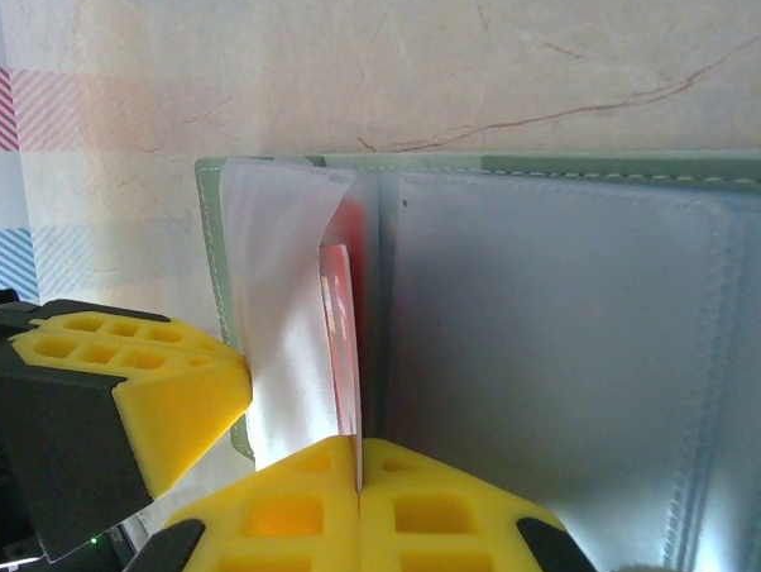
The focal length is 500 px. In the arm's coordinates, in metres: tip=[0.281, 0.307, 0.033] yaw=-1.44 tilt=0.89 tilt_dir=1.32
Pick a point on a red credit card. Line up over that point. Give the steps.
Red credit card: at (335, 268)
Where the gripper would land: (423, 434)
Offset right in the image ~ -0.021 m
Offset up in the image ~ 0.034 m
Image right, in the arm's axes = (cos(yaw), sin(yaw)) = (cos(-1.44), sin(-1.44)) = (0.130, -0.991)
Image up, in the arm's axes = (-sin(yaw), cos(yaw)) = (0.991, 0.130)
Move = offset right * image right + offset up * image up = -0.021 * (0.130, -0.991) + 0.034 * (0.991, 0.130) = (0.031, 0.025) m
Goal = tip + move = (0.281, 0.307) + (0.031, 0.025) = (0.312, 0.332) m
Distance to move = sqrt(0.031**2 + 0.025**2) = 0.040 m
Already lined up (within 0.02 m)? 0.040 >= 0.02, so no
